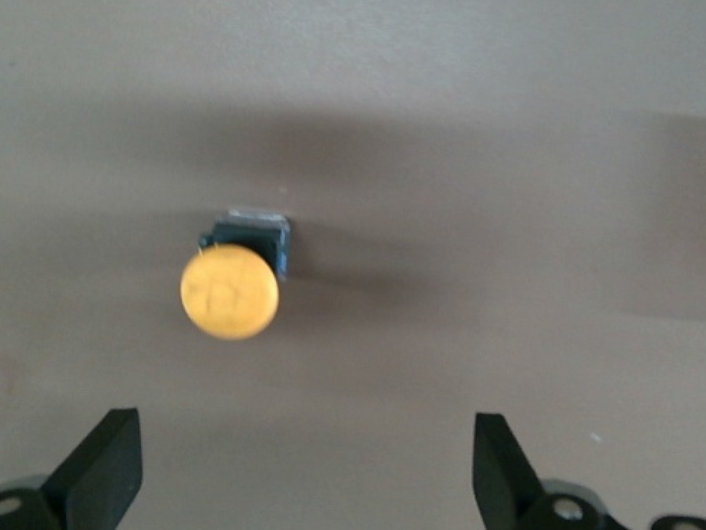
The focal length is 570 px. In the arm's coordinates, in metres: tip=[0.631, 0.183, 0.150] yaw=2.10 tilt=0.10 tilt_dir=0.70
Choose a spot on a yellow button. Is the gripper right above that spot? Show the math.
Yellow button: pixel (226, 284)
Spot straight below the gripper: (322, 273)
Gap right in the picture: about -0.037 m
Gap up in the picture: about 0.020 m
Picture right, in the arm's axes = (cos(yaw), sin(yaw)) = (cos(2.10), sin(2.10)) = (-0.505, 0.863)
Picture up, in the arm's axes = (-sin(yaw), cos(yaw)) = (-0.863, -0.505)
Move = gap right * picture right + gap up * picture up = -0.037 * (-0.505, 0.863) + 0.020 * (-0.863, -0.505) = (0.001, -0.042) m
New position = tip + move = (0.631, 0.183) + (0.001, -0.042) = (0.632, 0.141) m
Distance to move = sqrt(0.001^2 + (-0.042)^2) = 0.042 m
Lined up (within 0.02 m)? 0.042 >= 0.02, so no
